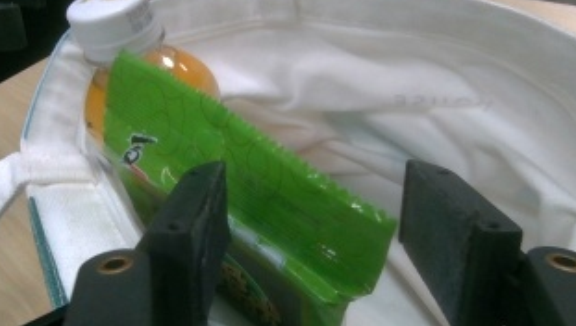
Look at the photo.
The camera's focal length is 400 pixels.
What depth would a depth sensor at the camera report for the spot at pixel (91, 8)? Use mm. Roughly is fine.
139 mm
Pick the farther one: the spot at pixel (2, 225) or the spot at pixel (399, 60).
The spot at pixel (2, 225)
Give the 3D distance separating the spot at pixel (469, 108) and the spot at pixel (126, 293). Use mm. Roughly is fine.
205 mm
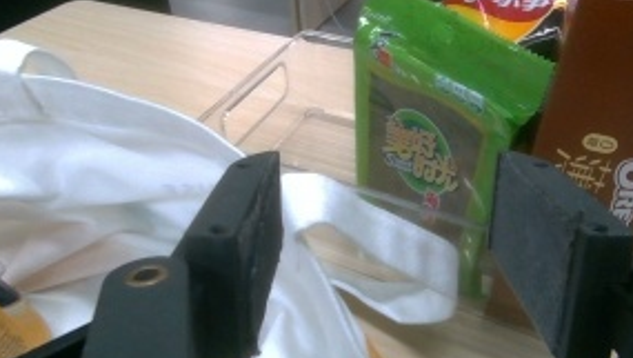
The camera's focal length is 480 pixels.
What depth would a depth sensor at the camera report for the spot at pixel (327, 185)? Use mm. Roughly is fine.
164 mm
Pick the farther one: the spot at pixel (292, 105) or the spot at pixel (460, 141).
The spot at pixel (292, 105)
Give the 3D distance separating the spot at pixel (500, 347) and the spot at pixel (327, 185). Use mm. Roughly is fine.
165 mm
